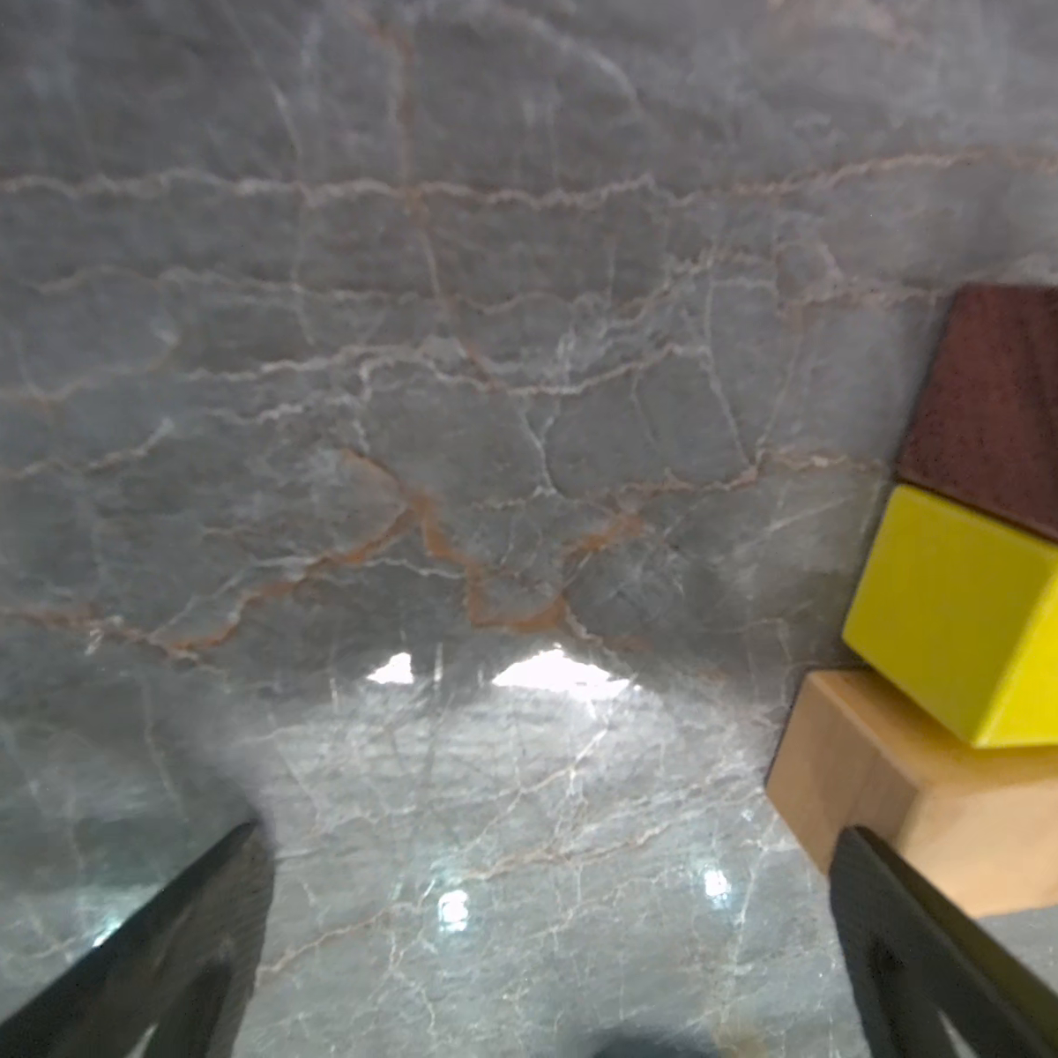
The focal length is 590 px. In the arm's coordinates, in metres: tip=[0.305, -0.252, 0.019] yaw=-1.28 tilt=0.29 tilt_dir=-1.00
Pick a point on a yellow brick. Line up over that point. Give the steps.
Yellow brick: at (1047, 644)
Spot straight below the gripper: (528, 815)
Gap right in the picture ≈ 0.063 m
Gap up in the picture ≈ 0.040 m
Picture right, in the arm's axes = (cos(yaw), sin(yaw)) = (cos(-1.28), sin(-1.28)) = (0.287, -0.958)
Picture up, in the arm's axes = (-sin(yaw), cos(yaw)) = (0.958, 0.287)
Move = gap right × picture right + gap up × picture up = 0.063 × (0.287, -0.958) + 0.040 × (0.958, 0.287) = (0.056, -0.049) m
Target = tip + move = (0.305, -0.252) + (0.056, -0.049) = (0.361, -0.301) m
Distance to move = √(0.056² + (-0.049)²) = 0.074 m
Lined up before the move (within 0.02 m)? 0.074 ≥ 0.02, so no
